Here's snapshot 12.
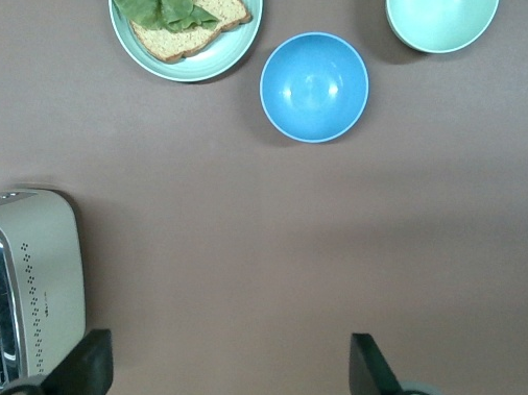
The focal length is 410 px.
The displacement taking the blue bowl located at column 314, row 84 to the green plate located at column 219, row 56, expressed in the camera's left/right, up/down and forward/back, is 0.129 m to the left, 0.038 m up and 0.002 m forward.
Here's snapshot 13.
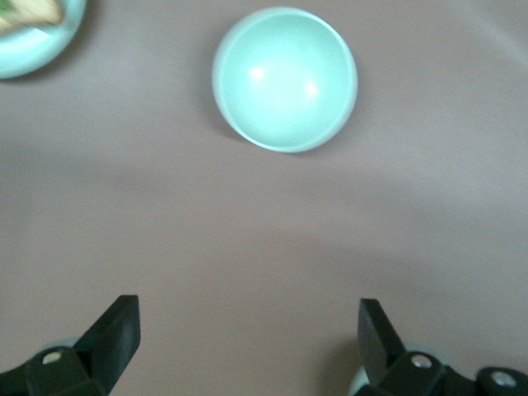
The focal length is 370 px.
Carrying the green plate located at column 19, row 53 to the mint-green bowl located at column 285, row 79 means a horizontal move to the right in the frame.
